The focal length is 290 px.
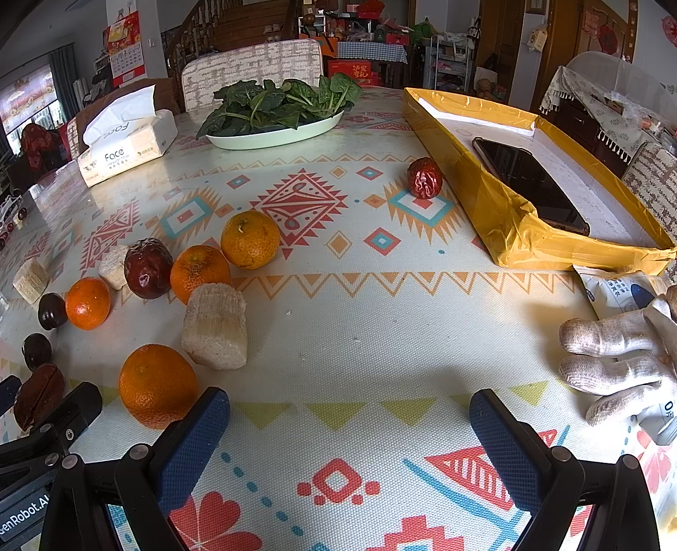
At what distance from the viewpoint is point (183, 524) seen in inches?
2.79

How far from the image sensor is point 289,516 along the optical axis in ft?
0.26

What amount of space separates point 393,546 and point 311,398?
0.07 metres

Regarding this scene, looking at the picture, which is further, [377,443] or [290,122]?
[290,122]

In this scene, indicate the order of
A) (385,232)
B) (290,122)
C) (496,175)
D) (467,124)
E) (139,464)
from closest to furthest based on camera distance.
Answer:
1. (139,464)
2. (385,232)
3. (496,175)
4. (290,122)
5. (467,124)

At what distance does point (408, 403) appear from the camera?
0.355ft

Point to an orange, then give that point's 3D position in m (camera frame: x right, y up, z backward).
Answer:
(158,385), at (-0.068, -0.039, -0.088)

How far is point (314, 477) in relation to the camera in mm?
89

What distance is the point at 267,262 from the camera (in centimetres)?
15.5

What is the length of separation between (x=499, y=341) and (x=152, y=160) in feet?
1.41

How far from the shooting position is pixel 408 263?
0.16 m

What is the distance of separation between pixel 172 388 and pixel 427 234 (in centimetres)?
16.4

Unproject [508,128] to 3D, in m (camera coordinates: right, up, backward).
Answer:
(0.258, 0.236, -0.351)

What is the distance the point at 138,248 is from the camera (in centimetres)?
13.9

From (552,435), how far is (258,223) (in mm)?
179

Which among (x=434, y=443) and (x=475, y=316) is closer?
(x=434, y=443)

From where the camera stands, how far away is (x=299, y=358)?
12.5cm

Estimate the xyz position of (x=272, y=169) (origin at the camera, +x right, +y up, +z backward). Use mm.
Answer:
(-60, 97, -247)
